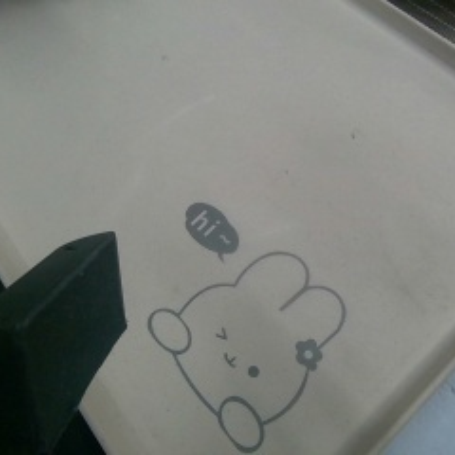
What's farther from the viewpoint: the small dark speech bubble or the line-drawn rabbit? The small dark speech bubble
